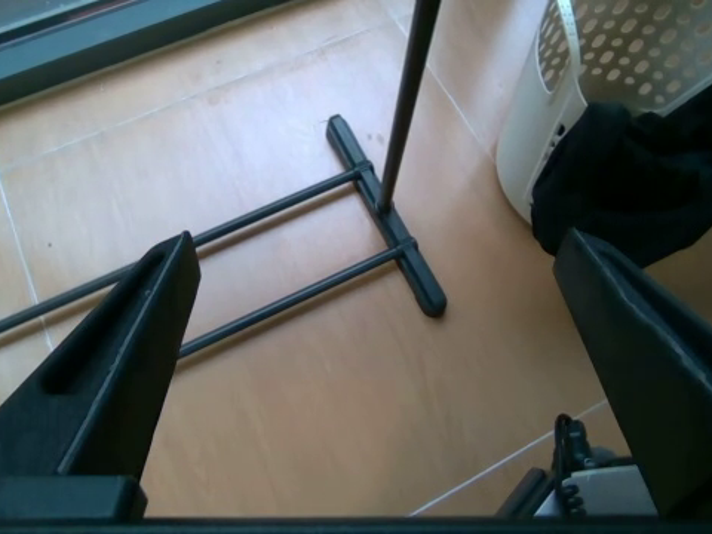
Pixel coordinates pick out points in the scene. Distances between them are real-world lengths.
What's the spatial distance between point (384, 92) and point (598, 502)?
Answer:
27.7 inches
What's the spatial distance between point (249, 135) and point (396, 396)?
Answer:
19.6 inches
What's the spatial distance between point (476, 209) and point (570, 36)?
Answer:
13.7 inches
